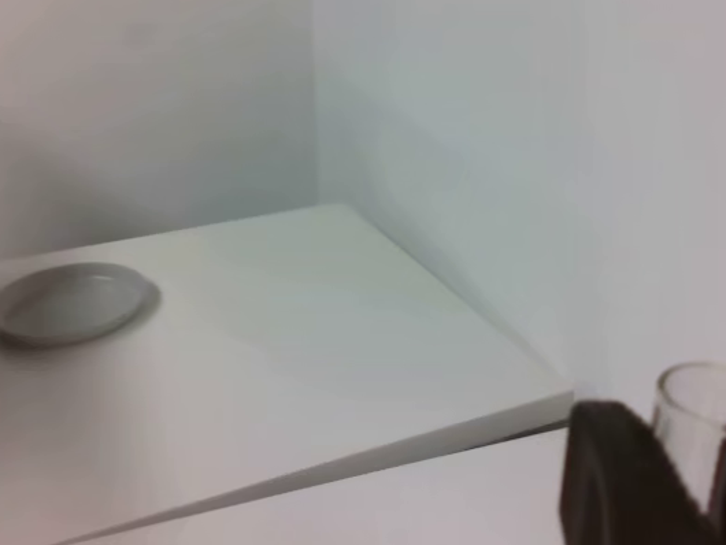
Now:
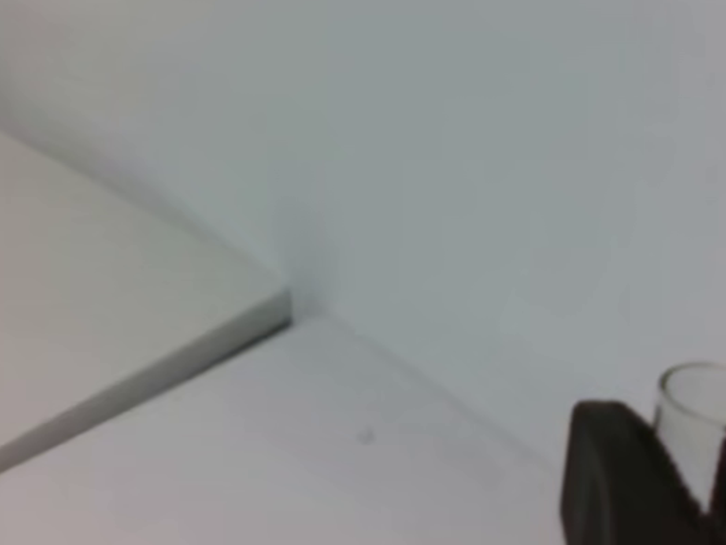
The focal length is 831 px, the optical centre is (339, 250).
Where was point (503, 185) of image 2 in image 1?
out of view
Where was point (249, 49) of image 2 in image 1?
[567, 177]
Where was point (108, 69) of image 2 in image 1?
[448, 174]
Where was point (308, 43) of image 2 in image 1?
[619, 179]
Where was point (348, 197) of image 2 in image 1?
[637, 319]
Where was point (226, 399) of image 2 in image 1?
[496, 476]
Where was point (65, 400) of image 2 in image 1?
[366, 444]
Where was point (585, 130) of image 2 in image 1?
out of view
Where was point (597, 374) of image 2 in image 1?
out of view
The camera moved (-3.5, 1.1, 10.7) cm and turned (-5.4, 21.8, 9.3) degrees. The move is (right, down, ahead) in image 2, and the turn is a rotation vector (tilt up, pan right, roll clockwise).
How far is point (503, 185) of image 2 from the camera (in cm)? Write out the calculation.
Match in image 1: out of view, so can't triangulate
Estimated depth ≈ 51.3 cm
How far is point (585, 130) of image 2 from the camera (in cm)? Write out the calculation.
Match in image 1: out of view, so can't triangulate
Estimated depth ≈ 45.5 cm
